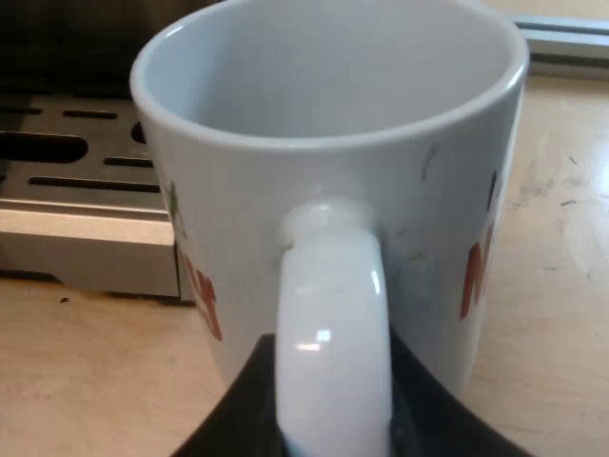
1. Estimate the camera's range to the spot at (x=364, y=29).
0.150 m.
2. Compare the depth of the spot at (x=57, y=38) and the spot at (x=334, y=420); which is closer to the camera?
The spot at (x=334, y=420).
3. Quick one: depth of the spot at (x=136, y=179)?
0.294 m.
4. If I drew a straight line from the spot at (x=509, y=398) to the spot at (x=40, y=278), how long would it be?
0.257 m.
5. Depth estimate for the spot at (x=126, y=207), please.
0.284 m.
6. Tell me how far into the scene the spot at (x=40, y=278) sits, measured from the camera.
0.326 m.
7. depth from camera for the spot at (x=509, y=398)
0.287 m.
